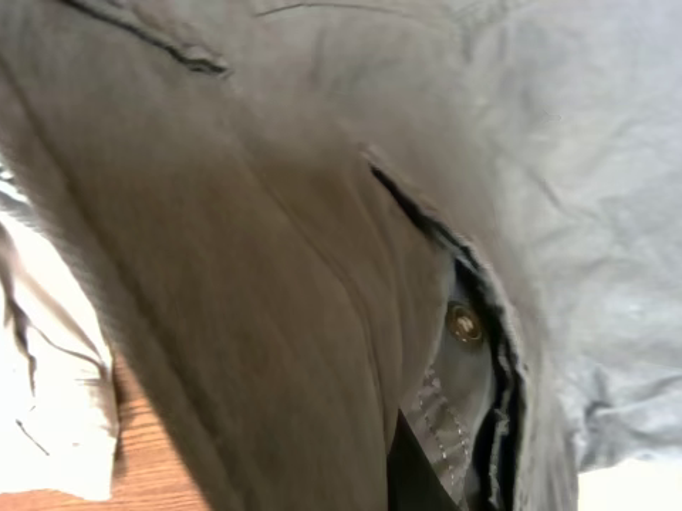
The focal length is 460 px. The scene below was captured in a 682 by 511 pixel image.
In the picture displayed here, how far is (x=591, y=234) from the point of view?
0.25 meters

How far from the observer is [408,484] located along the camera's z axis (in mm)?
60

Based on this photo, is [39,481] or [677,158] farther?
[39,481]

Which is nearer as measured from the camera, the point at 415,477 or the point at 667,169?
the point at 415,477

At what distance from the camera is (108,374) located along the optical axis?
1.077ft

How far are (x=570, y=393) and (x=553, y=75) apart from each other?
0.18m

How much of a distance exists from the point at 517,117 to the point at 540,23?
1.87 inches

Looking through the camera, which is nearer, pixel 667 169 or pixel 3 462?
pixel 667 169

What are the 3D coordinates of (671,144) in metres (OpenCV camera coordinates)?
(0.172, -0.058, 0.231)

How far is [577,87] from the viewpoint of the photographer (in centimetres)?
23.5

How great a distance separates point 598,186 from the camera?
0.796 feet

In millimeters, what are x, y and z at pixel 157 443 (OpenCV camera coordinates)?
(-134, 138, 341)

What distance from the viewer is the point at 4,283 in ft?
0.94

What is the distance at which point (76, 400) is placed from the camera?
0.30 m

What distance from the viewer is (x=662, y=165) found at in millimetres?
234

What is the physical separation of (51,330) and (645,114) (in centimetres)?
37.1

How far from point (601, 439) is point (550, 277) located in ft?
0.35
